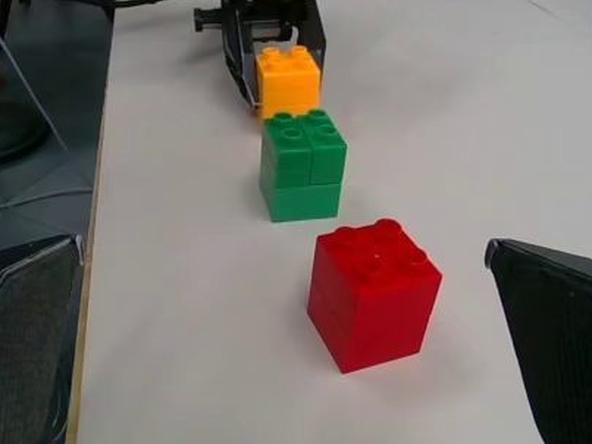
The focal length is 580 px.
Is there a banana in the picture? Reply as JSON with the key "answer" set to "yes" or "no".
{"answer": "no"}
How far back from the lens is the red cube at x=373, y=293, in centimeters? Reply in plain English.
17.7 cm from the camera.
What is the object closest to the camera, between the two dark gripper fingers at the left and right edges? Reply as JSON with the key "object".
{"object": "red toy building block cube"}
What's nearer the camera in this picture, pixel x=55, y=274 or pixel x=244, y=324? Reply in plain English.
pixel x=55, y=274
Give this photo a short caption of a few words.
Colourful stacking bricks on a pale table
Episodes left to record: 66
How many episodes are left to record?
There are 66 episodes left to record.
